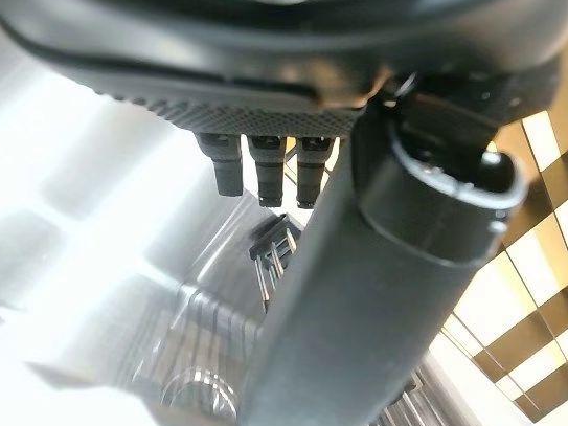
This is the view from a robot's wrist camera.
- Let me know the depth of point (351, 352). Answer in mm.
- 65 millimetres.
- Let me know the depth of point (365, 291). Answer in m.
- 0.06 metres.
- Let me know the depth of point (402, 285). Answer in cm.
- That's 6 centimetres.
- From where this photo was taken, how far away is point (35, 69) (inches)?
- Its depth is about 15 inches.
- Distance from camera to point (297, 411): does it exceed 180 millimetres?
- No
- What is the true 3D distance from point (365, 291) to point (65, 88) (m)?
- roughly 0.45 metres
